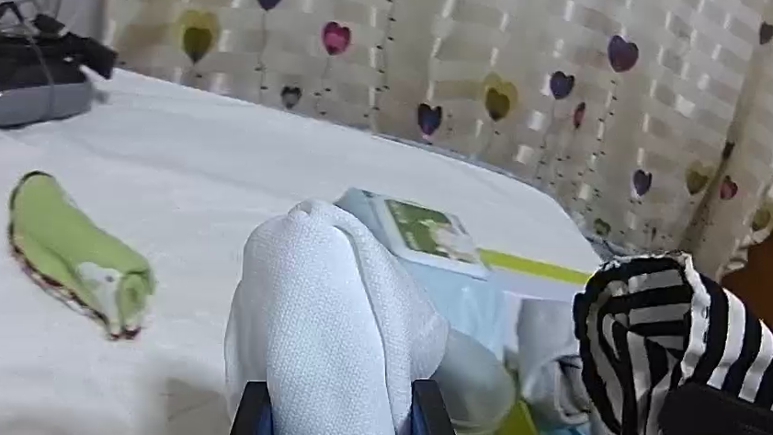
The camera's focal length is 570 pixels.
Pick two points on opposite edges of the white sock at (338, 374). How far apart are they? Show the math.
Real size ~ 4.1 cm
Endpoints: (272, 413), (441, 315)
Apparent size = sqrt((441 - 272)**2 + (413 - 315)**2) = 195 px
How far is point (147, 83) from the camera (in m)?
0.602
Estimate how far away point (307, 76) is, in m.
0.800
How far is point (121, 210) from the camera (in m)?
0.395
